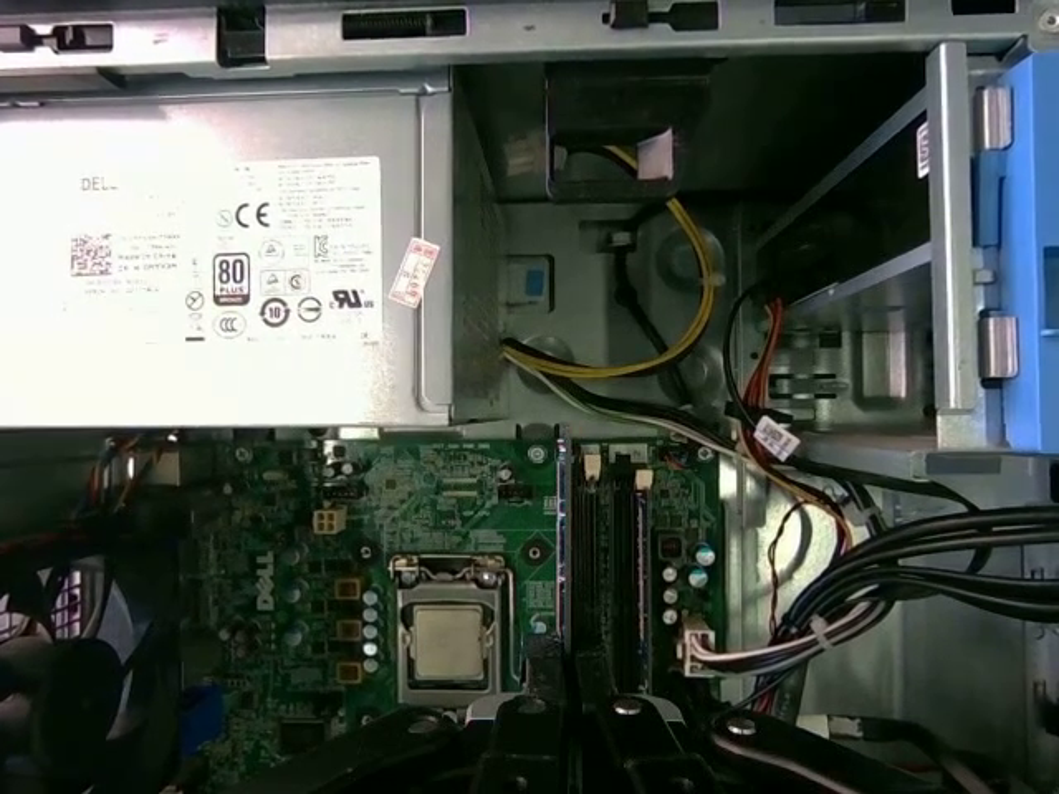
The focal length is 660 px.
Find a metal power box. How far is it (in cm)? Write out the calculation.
Location: (252, 252)
Opposite edges: (251, 81), (251, 424)
Apparent span = 424 − 81 = 343 px
True span ≈ 7.9 cm
Distance from the camera = focal length × true span / apparent span = 660 × 7.9 / 343 = 15.2 cm
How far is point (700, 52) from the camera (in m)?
0.14
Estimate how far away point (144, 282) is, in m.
0.15
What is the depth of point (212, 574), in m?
0.29
